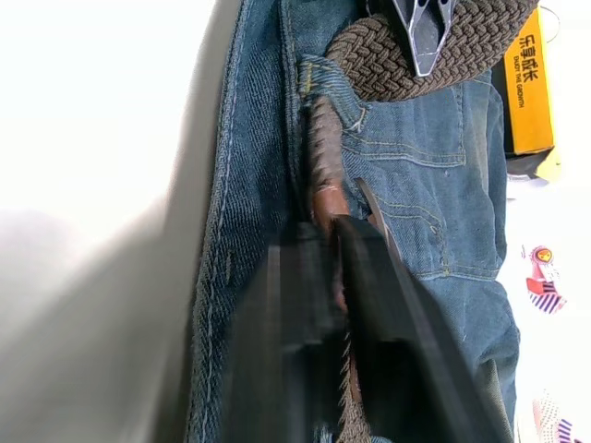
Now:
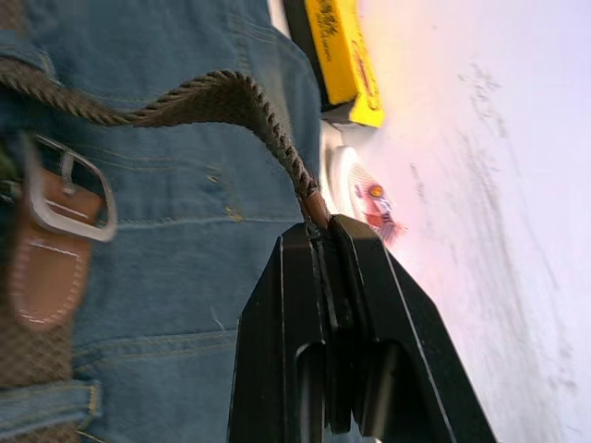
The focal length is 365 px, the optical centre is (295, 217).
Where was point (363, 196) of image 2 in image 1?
[527, 257]
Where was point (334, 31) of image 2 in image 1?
[534, 77]
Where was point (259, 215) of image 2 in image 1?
[459, 272]
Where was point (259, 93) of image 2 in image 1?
moved
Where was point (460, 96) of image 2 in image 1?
out of view
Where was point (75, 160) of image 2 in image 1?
[378, 210]
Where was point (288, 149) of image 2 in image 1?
moved
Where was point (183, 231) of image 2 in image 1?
hidden
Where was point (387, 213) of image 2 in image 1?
[552, 282]
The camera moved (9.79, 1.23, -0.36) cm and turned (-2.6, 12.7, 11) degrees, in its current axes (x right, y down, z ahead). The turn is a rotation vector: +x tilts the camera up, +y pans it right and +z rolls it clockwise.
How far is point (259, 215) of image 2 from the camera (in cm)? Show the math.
Match in image 1: (459, 272)
Lens distortion: small
Without the rotation = (459, 272) rotated by (2.6, -12.7, -11) degrees = (374, 229)
Parallax in x = 374 - 259 = 115 px
Pixels from centre = 374 - 295 = 79 px
Depth = (focal length * move right - pixels from centre * move ahead) / parallax = (365 * 9.79 - 79 * (-0.36)) / 115 = (3573.35 - (-28.44)) / 115 = 3601.79 / 115 = 31.3 cm
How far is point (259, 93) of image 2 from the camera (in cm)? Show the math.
Match in image 1: it moved, so can't triangulate
Estimated depth ≈ 10.1 cm
